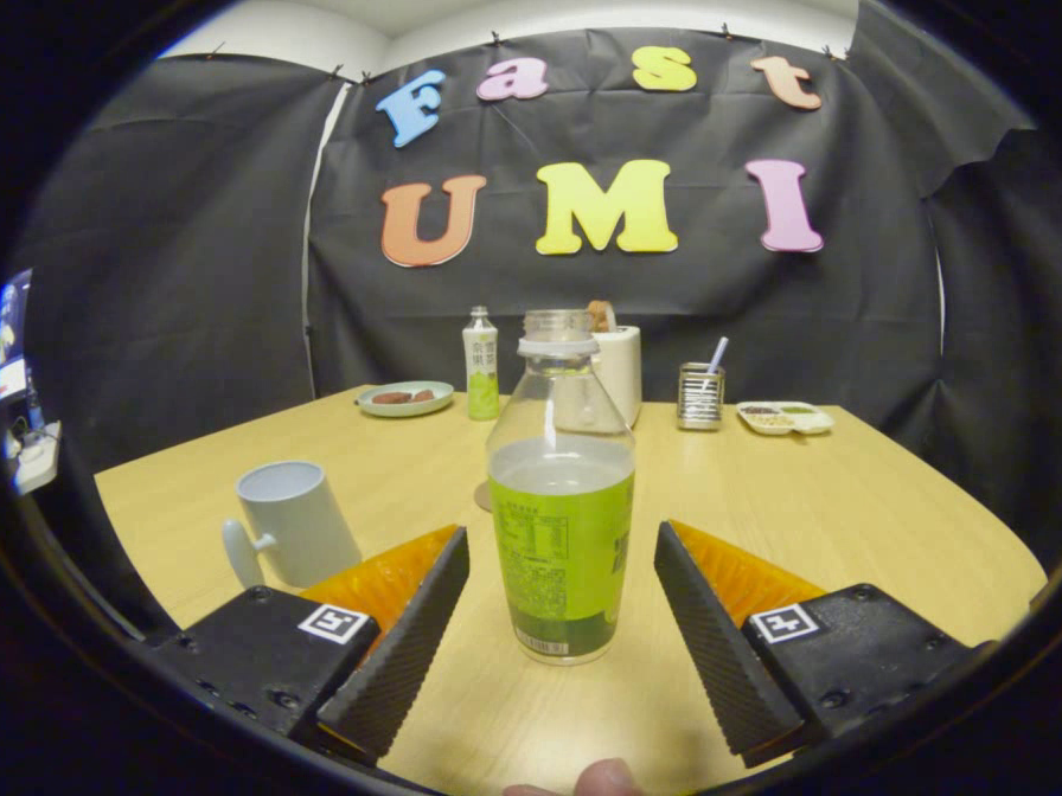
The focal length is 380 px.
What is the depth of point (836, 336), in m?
0.70
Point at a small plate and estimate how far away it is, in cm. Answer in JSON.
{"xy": [410, 409], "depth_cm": 67.8}
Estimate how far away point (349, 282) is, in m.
0.91
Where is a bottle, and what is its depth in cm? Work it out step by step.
Pixel: (558, 442)
Opposite edges: (490, 486), (633, 486)
Apparent size = 633 - 490 = 143 px
Real size ~ 5.6 cm
Distance from the camera = focal length * real size / apparent size = 380 * 5.6 / 143 = 14.9 cm
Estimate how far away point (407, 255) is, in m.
0.89
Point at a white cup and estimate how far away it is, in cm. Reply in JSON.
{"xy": [305, 543], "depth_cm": 19.3}
